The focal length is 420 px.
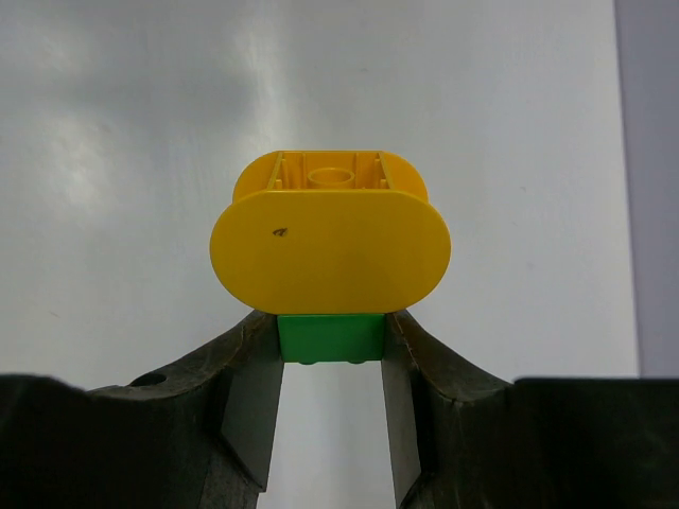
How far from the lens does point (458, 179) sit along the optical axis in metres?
0.417

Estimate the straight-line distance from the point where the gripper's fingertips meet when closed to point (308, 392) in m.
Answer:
0.254

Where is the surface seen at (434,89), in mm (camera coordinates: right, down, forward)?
(85, -160, 408)

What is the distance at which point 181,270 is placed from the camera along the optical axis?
345 mm

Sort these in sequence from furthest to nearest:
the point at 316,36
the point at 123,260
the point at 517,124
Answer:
1. the point at 517,124
2. the point at 316,36
3. the point at 123,260

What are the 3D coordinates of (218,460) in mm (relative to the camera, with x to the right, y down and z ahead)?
(-22, 36, 72)

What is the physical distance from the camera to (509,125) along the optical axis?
433 millimetres

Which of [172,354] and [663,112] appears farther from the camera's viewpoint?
[663,112]

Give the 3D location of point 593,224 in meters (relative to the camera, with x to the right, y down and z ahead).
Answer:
(0.278, -0.031, 0.467)

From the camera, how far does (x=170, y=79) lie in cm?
34.1

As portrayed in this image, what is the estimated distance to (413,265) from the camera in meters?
0.111

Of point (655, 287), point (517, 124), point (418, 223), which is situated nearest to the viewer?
point (418, 223)

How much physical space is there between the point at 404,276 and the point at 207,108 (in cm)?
30.0

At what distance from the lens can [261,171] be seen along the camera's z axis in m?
0.129

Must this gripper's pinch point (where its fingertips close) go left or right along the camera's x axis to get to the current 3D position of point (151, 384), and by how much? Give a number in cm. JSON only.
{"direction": "left", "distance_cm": 2.9}

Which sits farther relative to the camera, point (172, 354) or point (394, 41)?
point (394, 41)

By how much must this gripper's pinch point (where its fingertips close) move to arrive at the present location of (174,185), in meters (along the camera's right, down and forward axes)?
(-0.138, -0.074, 0.194)

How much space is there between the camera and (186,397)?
62 mm

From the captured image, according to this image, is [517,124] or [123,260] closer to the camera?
[123,260]

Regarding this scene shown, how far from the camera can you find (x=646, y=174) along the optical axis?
46.9cm

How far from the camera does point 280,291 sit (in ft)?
0.369

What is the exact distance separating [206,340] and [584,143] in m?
0.446

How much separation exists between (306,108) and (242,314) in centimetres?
19.0

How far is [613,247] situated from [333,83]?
1.201ft

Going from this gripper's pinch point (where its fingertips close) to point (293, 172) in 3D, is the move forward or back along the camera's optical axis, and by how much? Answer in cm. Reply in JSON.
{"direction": "back", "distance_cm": 2.2}

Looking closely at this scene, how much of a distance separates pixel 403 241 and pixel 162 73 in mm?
320

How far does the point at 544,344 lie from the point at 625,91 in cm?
30.8
